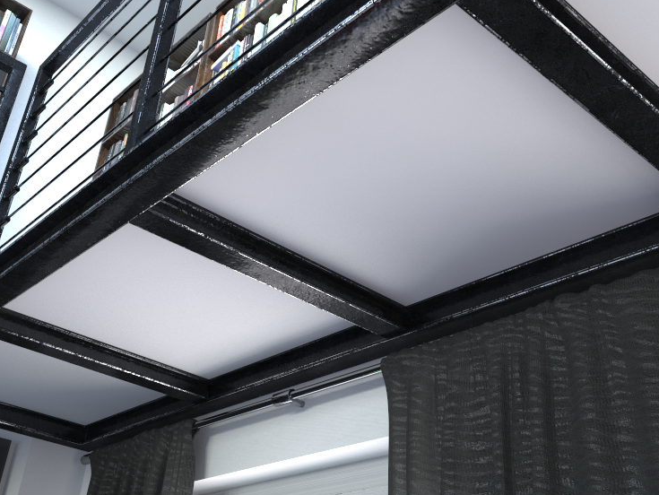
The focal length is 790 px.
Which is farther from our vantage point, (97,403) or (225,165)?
(97,403)

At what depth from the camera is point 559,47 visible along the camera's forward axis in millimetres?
1164

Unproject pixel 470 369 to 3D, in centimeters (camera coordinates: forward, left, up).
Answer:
(186, -32, -28)

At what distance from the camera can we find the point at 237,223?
1789mm

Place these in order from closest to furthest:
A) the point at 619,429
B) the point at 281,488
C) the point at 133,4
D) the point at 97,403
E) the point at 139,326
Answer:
the point at 619,429 < the point at 139,326 < the point at 281,488 < the point at 97,403 < the point at 133,4

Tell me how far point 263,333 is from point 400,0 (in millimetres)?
1402

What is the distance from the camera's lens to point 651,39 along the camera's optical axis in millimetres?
1231

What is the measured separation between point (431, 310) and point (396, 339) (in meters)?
0.12

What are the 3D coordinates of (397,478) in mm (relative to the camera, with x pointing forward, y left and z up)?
(1898, -158, -536)

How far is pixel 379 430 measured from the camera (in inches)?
83.9

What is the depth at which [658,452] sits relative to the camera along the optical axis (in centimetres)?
143

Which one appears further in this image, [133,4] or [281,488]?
[133,4]

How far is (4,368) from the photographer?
2.72 metres

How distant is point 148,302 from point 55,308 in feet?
0.96

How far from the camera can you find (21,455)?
3192mm

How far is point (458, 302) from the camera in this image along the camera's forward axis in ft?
6.62

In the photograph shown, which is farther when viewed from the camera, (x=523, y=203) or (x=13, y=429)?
(x=13, y=429)

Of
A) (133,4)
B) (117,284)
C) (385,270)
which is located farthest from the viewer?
(133,4)

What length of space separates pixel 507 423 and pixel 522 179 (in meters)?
0.52

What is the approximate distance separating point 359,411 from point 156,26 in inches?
45.3

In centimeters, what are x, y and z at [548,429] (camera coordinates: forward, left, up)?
(164, -44, -36)

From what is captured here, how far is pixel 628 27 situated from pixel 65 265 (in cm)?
145

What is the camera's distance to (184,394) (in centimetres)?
264
